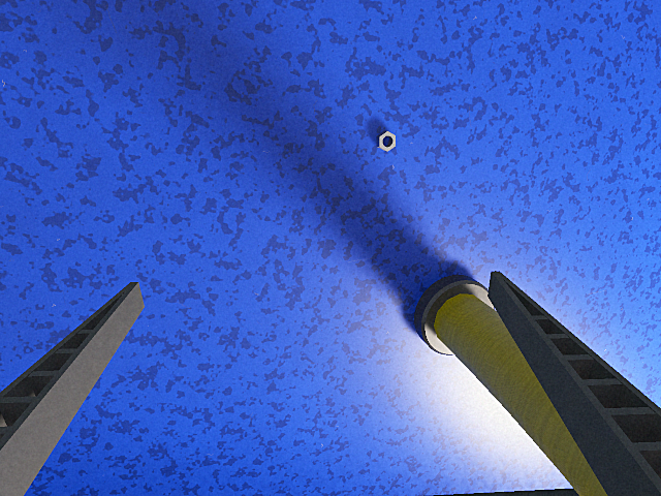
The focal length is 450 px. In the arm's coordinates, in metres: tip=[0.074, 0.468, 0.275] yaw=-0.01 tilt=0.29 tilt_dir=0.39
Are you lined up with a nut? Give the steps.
Nut: pixel (382, 136)
Where the gripper would land: (235, 162)
Offset right in the image ≈ 0.134 m
Offset up in the image ≈ 0.015 m
Image right, in the arm's axes = (cos(yaw), sin(yaw)) = (cos(-0.01), sin(-0.01)) = (1.000, -0.010)
Image up, in the arm's axes = (-sin(yaw), cos(yaw)) = (0.010, 1.000)
Move = offset right × image right + offset up × image up = 0.134 × (1.000, -0.010) + 0.015 × (0.010, 1.000) = (0.134, 0.014) m
Target = tip + move = (0.074, 0.468) + (0.134, 0.014) = (0.208, 0.482) m
Distance to move = √(0.134² + 0.014²) = 0.135 m
Lined up (within 0.02 m)? 0.135 ≥ 0.02, so no
